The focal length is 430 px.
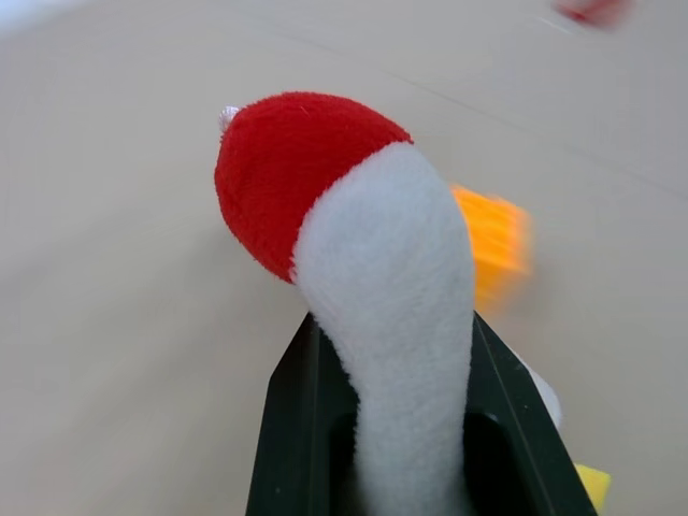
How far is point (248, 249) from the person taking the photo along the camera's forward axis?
76mm

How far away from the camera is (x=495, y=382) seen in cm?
6.3

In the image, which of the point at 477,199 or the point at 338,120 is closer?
the point at 338,120

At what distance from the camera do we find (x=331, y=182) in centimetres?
6.1

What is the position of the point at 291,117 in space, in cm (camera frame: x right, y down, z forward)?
(-0.8, -2.2, 6.6)

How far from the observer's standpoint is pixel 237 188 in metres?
0.07

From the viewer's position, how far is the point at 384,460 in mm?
56

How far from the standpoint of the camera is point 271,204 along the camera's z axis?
66 millimetres

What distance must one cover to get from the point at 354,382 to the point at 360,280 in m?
0.01

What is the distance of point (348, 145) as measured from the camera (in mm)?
63

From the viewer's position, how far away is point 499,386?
6.3cm

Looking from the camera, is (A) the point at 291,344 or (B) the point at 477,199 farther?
(B) the point at 477,199

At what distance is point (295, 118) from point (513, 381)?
0.172ft

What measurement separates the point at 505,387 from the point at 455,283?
0.063 ft

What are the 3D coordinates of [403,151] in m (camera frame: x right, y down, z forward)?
(0.009, -0.016, 0.065)
